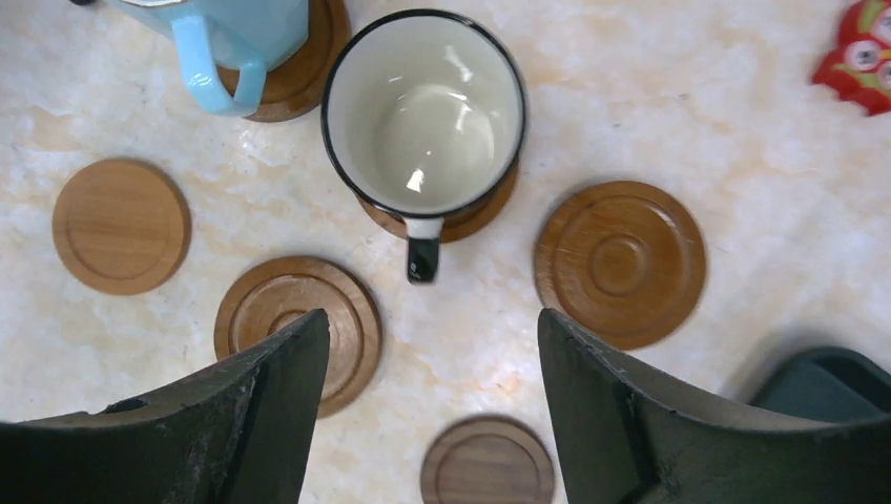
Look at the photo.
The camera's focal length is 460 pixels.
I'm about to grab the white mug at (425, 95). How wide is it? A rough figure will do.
Approximately 85 mm.
